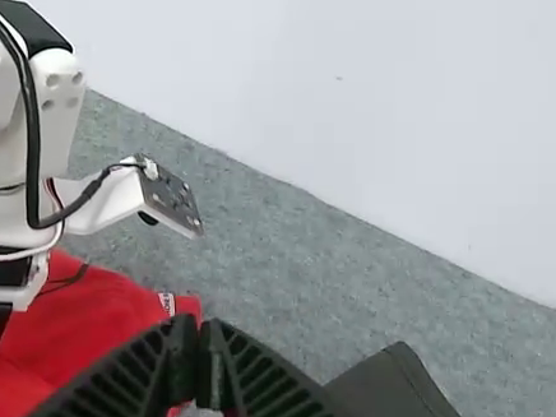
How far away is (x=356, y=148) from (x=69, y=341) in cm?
36.5

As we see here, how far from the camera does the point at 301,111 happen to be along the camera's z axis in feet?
1.935

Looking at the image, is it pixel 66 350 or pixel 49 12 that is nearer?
pixel 66 350

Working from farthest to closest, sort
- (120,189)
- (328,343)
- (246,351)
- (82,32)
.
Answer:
(82,32) > (328,343) > (120,189) > (246,351)

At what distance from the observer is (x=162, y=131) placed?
59.8 cm

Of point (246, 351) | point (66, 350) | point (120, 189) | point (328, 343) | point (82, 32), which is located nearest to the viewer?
point (246, 351)

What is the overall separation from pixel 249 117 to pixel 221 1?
4.59 inches

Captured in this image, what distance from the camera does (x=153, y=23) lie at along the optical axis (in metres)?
0.555

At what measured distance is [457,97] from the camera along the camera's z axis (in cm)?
56.9

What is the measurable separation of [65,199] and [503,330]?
0.500 m

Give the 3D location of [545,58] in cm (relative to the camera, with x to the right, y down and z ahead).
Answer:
(24.2, -13.6, 54.3)

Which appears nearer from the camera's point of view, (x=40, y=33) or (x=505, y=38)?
(x=40, y=33)

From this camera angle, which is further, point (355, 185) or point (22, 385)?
point (355, 185)

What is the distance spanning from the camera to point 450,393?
495 mm

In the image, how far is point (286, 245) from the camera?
545 mm

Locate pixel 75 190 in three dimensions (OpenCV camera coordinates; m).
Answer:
(-0.093, -0.008, 0.261)

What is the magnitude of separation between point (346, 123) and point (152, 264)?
0.258 m

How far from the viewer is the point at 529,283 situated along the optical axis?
0.681m

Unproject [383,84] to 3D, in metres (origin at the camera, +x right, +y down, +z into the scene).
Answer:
(0.101, -0.120, 0.568)

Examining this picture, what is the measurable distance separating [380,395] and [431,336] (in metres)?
0.149

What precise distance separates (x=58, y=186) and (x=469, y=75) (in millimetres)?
424

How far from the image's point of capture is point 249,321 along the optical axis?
17.53 inches

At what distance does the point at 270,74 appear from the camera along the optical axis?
1.875 feet
